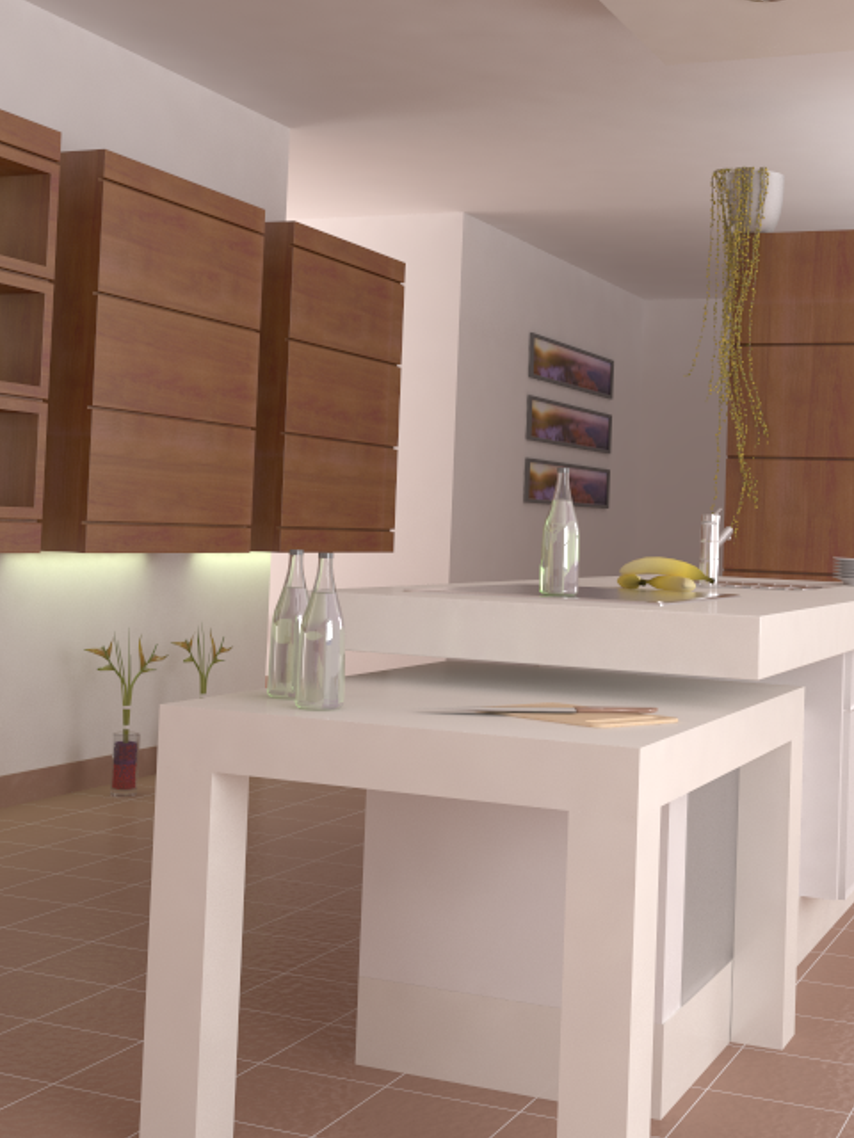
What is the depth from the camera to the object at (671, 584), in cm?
336.9
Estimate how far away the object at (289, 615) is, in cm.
246.4
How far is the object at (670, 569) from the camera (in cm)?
339.9
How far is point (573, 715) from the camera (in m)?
2.347
